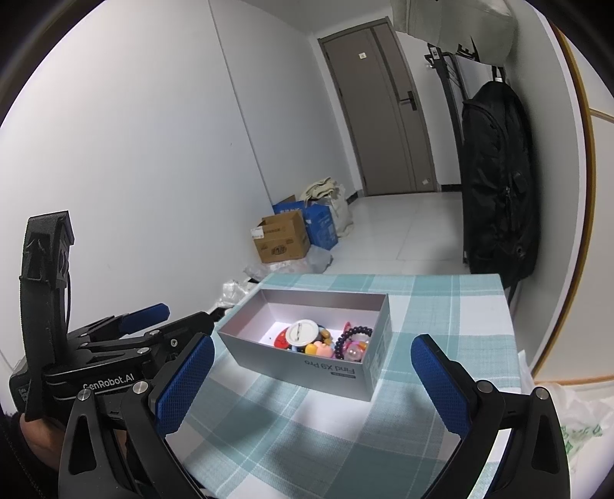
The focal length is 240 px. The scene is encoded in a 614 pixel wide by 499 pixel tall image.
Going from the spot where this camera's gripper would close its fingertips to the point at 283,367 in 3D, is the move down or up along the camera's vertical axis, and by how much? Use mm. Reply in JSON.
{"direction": "down", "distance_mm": 67}

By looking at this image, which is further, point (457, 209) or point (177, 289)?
point (457, 209)

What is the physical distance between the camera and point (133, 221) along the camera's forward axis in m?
0.765

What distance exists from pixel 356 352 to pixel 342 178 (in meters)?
2.310

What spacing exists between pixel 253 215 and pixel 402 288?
1.172 meters

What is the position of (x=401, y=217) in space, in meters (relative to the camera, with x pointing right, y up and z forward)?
(0.697, 0.394, 1.758)

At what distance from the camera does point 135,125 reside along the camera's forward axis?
26.52 inches

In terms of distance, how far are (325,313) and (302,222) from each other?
1076mm

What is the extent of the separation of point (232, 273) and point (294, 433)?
3.767ft

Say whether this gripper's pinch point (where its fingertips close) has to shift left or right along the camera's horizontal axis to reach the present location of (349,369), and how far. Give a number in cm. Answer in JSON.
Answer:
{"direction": "right", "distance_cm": 2.8}

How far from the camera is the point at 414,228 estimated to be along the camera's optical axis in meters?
1.513

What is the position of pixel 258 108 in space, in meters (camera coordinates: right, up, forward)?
(-0.369, 1.052, 1.291)

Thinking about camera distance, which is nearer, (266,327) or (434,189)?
(266,327)

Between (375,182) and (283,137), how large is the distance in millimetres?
1289

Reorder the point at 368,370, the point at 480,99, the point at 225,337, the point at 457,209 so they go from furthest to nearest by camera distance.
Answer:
the point at 457,209 > the point at 480,99 > the point at 225,337 > the point at 368,370

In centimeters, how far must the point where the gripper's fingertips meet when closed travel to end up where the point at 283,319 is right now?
21.9

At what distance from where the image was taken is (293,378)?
23.1 centimetres

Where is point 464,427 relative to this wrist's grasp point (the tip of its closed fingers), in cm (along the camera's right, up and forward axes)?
(4.7, -1.5, -7.8)

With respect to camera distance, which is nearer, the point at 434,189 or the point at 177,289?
the point at 177,289

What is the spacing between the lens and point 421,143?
6.394 ft

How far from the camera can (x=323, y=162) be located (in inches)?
78.74

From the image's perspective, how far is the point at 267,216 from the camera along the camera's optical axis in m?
1.445

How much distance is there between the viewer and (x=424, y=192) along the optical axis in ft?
7.236

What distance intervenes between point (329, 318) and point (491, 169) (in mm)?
381

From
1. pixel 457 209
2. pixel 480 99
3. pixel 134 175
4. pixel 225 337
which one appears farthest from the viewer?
pixel 457 209

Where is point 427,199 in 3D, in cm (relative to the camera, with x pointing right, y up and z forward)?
(108.2, 64.1, 200.6)

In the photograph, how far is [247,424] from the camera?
7.88 inches
